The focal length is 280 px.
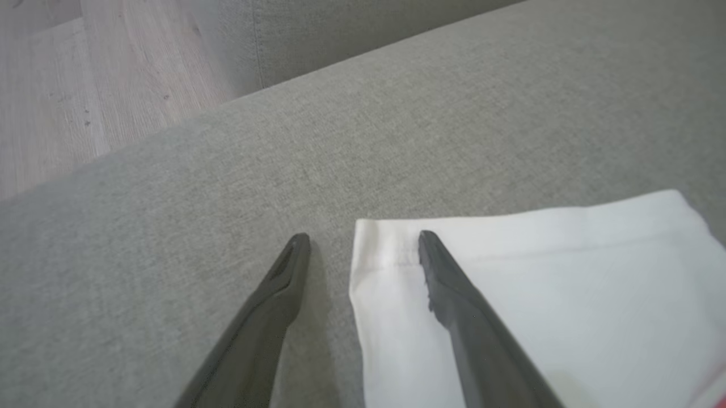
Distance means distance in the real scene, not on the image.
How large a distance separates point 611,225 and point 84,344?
0.20 meters

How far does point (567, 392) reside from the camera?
8.3cm

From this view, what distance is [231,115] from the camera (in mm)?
144

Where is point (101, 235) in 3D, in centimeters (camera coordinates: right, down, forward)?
(-10.7, 0.8, 11.0)

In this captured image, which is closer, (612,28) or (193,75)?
(612,28)

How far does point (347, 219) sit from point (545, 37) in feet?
0.53

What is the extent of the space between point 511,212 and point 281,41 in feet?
0.88

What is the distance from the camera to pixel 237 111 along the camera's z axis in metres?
0.14

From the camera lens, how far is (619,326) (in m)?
0.09

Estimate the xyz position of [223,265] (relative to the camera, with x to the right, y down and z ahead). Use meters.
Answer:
(-0.053, 0.019, 0.105)

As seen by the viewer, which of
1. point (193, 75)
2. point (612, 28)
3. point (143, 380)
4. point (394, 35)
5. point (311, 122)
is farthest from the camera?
point (193, 75)

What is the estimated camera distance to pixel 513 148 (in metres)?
0.12

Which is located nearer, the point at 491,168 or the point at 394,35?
the point at 491,168

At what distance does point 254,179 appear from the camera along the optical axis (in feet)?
0.40

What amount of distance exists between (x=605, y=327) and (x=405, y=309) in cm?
6.8

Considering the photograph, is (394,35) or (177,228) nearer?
(177,228)

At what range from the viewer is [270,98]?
148mm

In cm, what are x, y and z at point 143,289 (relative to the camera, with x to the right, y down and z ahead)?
(-8.0, 2.7, 9.9)

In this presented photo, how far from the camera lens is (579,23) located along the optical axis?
164 millimetres

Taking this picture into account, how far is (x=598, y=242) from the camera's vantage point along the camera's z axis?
103mm

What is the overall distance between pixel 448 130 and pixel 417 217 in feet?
0.15

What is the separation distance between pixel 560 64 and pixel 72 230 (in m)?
0.25

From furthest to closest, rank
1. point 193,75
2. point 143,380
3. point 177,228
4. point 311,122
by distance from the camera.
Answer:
point 193,75, point 311,122, point 177,228, point 143,380
